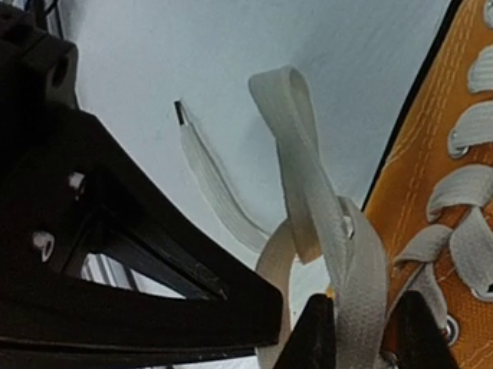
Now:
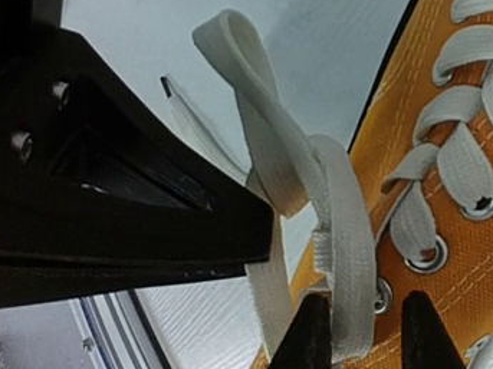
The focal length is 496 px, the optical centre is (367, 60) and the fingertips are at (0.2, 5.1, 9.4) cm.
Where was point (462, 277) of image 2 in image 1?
[472, 353]
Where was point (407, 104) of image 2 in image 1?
[422, 171]
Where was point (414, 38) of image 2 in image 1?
[429, 102]
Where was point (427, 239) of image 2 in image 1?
[438, 319]
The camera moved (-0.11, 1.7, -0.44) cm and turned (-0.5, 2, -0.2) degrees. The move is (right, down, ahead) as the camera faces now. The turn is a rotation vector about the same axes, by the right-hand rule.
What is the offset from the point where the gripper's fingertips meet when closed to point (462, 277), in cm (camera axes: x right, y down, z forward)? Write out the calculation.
Match in image 1: (472, 353)
Lens distortion: too large to triangulate
Estimated depth ≈ 10.3 cm
Right of the camera ≈ 2.1 cm
Down from the camera ≈ 4.9 cm
Offset = (right, down, depth) − fingertips = (2.1, 4.9, 10.3) − (0.2, 5.1, 9.4) = (1.9, -0.2, 0.9) cm
Between the fingers? maybe
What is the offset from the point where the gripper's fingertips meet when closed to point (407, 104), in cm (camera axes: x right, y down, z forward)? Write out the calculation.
Match in image 1: (422, 171)
Lens distortion: small
Without the rotation = (422, 171) rotated by (0.5, -2, 0.2) degrees = (404, 166)
Parallax in y = 166 − 104 = 62 px
Pixels from centre = 166 − 60 = 106 px
Depth = (focal length × move down − pixels from centre × move ahead) ÷ parallax = (496 × 1.7 − 106 × (-0.44)) ÷ 62 = (843.2 − (-46.64)) ÷ 62 = 889.84 ÷ 62 = 14.4 cm
Right of the camera = (x − centre x) × depth ÷ focal length = (407 − 367) × 14.4 ÷ 496 = 1.2 cm
Down from the camera = (y − centre y) × depth ÷ focal length = (104 − 60) × 14.4 ÷ 496 = 1.3 cm
Offset = (right, down, depth) − fingertips = (1.2, 1.3, 14.4) − (0.2, 5.1, 9.4) = (1.0, -3.8, 5.0) cm
Between the fingers? no
